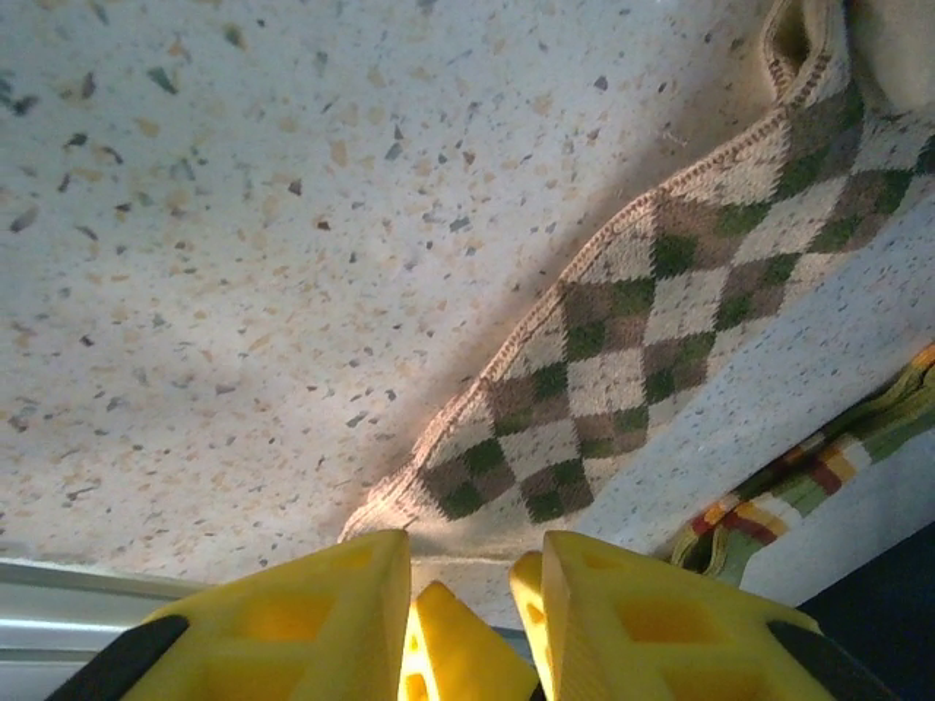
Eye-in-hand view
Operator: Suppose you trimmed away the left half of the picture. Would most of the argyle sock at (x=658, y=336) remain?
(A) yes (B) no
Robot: A
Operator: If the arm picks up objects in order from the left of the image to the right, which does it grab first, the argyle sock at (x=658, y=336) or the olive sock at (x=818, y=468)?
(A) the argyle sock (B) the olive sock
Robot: A
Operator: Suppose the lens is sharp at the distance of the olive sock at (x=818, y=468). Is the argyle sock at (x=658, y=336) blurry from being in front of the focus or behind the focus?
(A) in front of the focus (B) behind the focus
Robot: A
